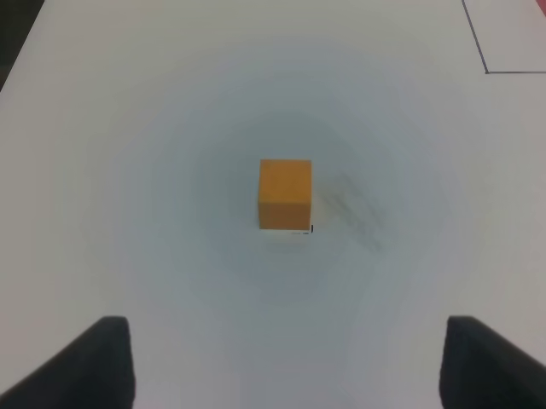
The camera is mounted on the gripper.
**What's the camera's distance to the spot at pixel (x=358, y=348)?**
37.7 cm, roughly.

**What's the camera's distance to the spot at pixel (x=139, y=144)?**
48.3 cm, roughly.

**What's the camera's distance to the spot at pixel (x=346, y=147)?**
46.8 cm, roughly.

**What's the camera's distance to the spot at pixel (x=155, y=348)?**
38.3 cm, roughly.

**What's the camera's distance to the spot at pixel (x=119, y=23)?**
57.0 cm, roughly.

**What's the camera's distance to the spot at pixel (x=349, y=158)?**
46.1 cm, roughly.

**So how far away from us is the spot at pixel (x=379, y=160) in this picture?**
The spot at pixel (x=379, y=160) sits about 45.9 cm away.

